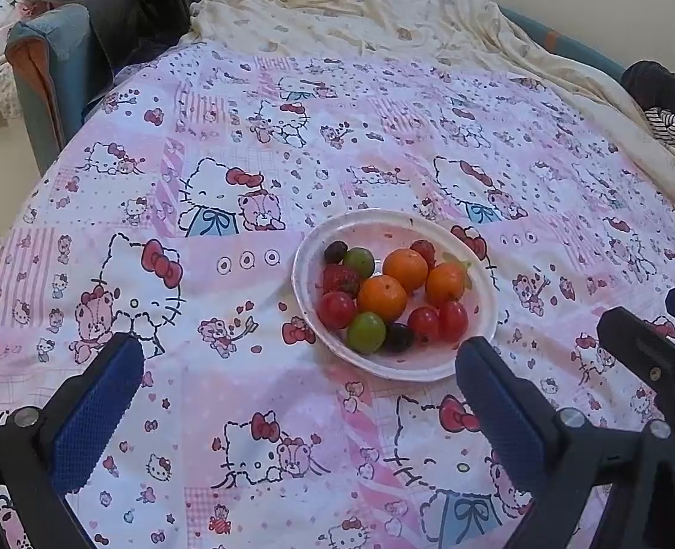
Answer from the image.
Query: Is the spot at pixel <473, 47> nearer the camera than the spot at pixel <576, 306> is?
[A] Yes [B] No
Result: B
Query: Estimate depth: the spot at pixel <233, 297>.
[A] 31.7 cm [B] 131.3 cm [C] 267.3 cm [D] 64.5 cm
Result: A
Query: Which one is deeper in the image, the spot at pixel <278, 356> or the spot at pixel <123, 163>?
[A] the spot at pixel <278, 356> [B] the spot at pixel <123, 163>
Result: B
